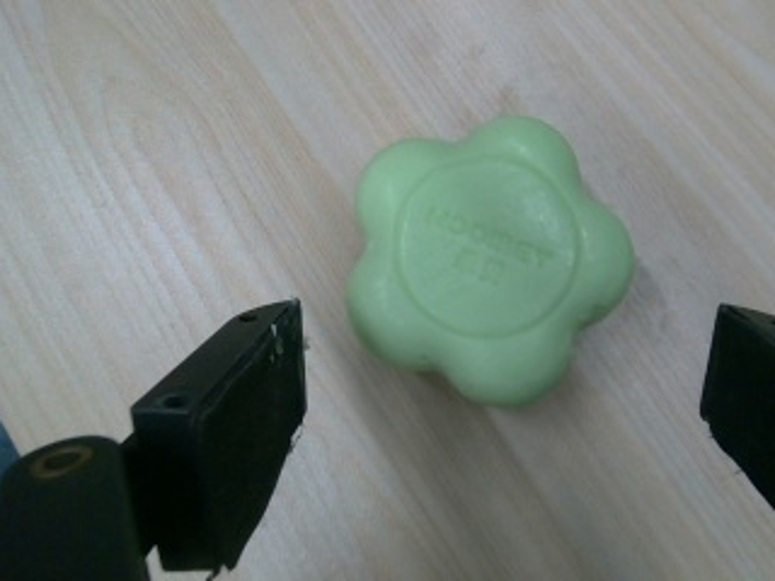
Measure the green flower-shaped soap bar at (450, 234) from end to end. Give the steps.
Actual span: about 5.9 cm
Opposite edges: (358, 193), (610, 307)
Span in pixels = sqrt((610 - 358)^2 + (307 - 193)^2) = 277 px
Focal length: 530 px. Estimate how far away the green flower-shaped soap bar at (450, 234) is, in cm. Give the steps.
Depth = focal length * actual span / span in pixels = 530 * 5.9 / 277 = 11.3 cm
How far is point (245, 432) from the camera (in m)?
0.072
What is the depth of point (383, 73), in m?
0.151
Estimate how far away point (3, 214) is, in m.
0.143
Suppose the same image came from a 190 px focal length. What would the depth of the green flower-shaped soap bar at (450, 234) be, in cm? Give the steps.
Depth = focal length * actual span / span in pixels = 190 * 5.9 / 277 = 4.0 cm
